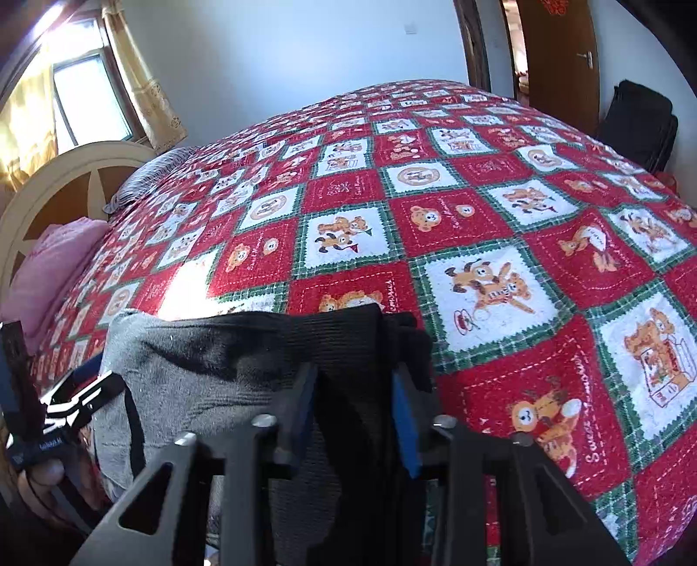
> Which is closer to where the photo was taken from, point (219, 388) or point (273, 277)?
From the camera's viewpoint, the closer of point (219, 388) and point (273, 277) is point (219, 388).
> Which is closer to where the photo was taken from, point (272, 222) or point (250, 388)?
From the camera's viewpoint, the closer of point (272, 222) and point (250, 388) is point (250, 388).
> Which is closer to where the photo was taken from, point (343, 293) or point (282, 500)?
From the camera's viewpoint, the closer of point (343, 293) and point (282, 500) is point (282, 500).
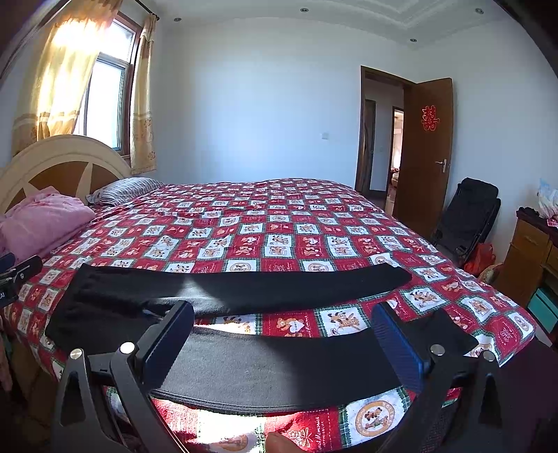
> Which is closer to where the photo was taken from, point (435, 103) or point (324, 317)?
From the camera's viewpoint, the closer of point (435, 103) and point (324, 317) is point (324, 317).
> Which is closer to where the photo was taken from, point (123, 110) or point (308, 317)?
From the camera's viewpoint, the closer of point (123, 110) and point (308, 317) is point (308, 317).
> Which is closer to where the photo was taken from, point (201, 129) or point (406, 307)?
From the camera's viewpoint, the closer of point (201, 129) and point (406, 307) is point (406, 307).
